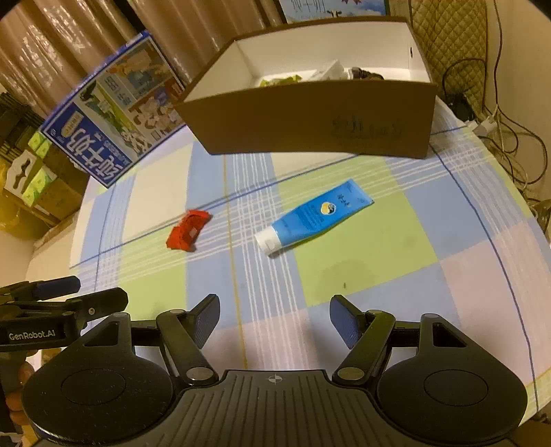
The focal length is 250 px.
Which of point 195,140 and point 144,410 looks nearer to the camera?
point 144,410

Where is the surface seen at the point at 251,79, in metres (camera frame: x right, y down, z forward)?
(-0.054, -0.354, 0.495)

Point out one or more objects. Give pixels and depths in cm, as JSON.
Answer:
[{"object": "open brown box", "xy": [310, 116], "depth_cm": 28.6}, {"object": "white cap", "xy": [268, 240], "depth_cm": 28.1}, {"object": "red snack packet", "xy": [188, 229], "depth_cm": 34.1}, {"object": "blue milk carton box", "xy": [114, 124], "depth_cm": 40.1}]

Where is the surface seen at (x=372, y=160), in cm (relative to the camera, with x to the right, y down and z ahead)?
(12.8, -10.4, 31.6)

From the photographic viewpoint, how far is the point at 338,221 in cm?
29.0

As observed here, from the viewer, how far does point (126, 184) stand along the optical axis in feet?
1.569

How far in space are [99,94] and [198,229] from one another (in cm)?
33.5

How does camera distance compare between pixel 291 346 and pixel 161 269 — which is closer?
pixel 291 346

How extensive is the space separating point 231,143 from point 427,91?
0.285 m

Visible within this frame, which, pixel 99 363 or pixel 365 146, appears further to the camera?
pixel 365 146

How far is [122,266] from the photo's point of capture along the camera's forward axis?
0.379 meters

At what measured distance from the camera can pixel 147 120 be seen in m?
0.438

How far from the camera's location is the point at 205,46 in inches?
45.63

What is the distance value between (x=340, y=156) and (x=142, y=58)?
39.2 cm

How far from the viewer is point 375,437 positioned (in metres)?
0.036

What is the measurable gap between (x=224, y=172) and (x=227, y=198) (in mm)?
54

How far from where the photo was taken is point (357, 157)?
1.067ft

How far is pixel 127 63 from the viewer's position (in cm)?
32.6
